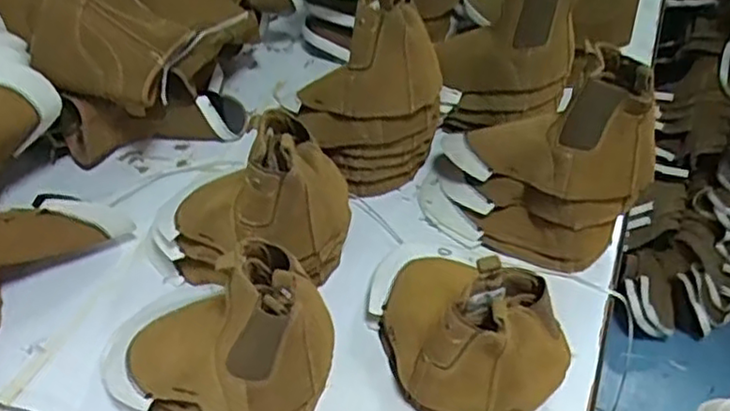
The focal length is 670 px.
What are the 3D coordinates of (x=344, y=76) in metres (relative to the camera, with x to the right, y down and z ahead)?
(-0.027, -0.166, 0.869)

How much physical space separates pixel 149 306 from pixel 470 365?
1.288ft

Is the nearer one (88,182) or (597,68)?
(597,68)

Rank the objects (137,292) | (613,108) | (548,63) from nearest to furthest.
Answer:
(613,108)
(137,292)
(548,63)

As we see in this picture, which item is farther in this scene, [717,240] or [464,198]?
[717,240]

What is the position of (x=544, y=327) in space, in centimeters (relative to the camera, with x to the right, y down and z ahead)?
(17.0, 11.6, 64.0)

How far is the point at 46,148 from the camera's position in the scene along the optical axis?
1.022 meters

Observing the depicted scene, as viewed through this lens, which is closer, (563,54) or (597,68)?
(597,68)

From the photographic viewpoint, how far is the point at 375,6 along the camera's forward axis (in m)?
0.879

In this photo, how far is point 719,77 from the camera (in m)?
1.852

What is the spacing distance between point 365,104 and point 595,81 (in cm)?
28.2

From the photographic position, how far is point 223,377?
24.30 inches

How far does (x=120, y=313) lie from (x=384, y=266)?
0.326 metres

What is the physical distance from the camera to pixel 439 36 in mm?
1231

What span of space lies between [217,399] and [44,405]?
23.1 cm

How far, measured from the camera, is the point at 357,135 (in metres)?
0.898

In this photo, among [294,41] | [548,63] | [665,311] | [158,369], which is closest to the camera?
[158,369]

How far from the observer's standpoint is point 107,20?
2.937ft

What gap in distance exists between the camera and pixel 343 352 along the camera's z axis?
760 mm

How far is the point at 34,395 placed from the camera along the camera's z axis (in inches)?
29.03

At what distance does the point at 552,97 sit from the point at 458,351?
0.515m

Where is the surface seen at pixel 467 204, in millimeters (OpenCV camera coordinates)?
(137, -2, 899)

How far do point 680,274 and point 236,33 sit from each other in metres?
1.296
